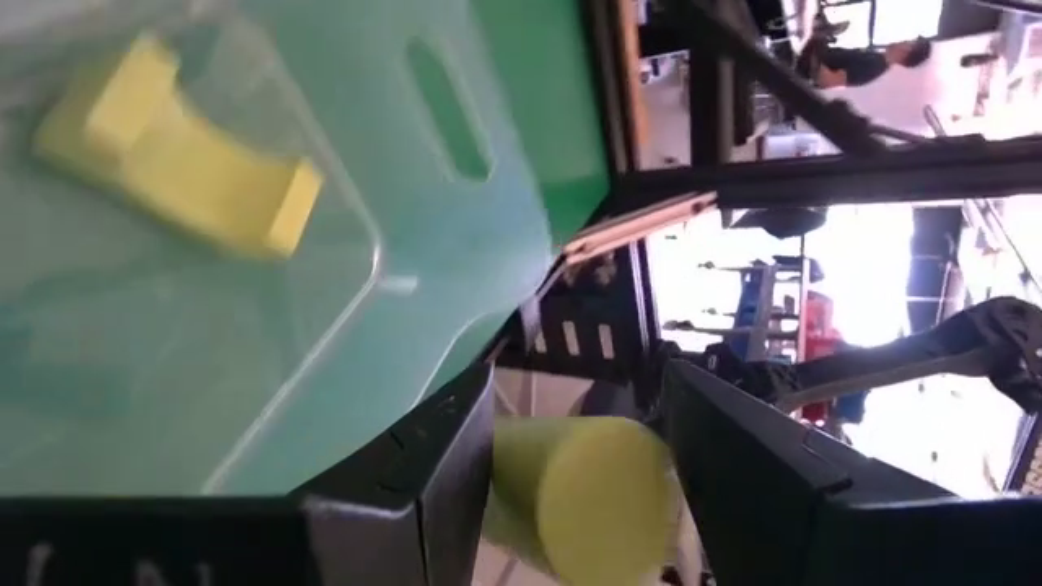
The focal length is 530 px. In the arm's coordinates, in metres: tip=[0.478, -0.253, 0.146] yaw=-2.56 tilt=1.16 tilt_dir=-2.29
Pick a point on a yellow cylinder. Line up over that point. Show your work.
Yellow cylinder: pixel (578, 495)
Going straight down, the gripper lands at: (172, 342)
Gap right in the picture ~ -0.030 m (as if seen from straight overhead; perspective puts the point's pixel right of the landing spot)
Gap up in the picture ~ -0.007 m
Picture right, in the arm's axes = (cos(yaw), sin(yaw)) = (cos(-2.56), sin(-2.56)) = (-0.836, -0.549)
Picture up, in the arm's axes = (-sin(yaw), cos(yaw)) = (0.549, -0.836)
Move = gap right * picture right + gap up * picture up = -0.030 * (-0.836, -0.549) + (-0.007) * (0.549, -0.836) = (0.021, 0.022) m
Goal = tip + move = (0.478, -0.253) + (0.021, 0.022) = (0.499, -0.231) m
Distance to move = sqrt(0.021**2 + 0.022**2) = 0.030 m
Lined up before moving (within 0.02 m)? 0.030 >= 0.02, so no
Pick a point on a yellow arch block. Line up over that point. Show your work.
Yellow arch block: pixel (181, 148)
Going straight down, the gripper lands at: (172, 342)
Gap right in the picture ~ -0.003 m
Gap up in the picture ~ 0.058 m
Picture right, in the arm's axes = (cos(yaw), sin(yaw)) = (cos(-2.56), sin(-2.56)) = (-0.836, -0.549)
Picture up, in the arm's axes = (-sin(yaw), cos(yaw)) = (0.549, -0.836)
Move = gap right * picture right + gap up * picture up = -0.003 * (-0.836, -0.549) + 0.058 * (0.549, -0.836) = (0.034, -0.047) m
Goal = tip + move = (0.478, -0.253) + (0.034, -0.047) = (0.512, -0.300) m
Distance to move = sqrt(0.034**2 + (-0.047)**2) = 0.058 m
Lined up before moving (within 0.02 m)? 0.058 >= 0.02, so no
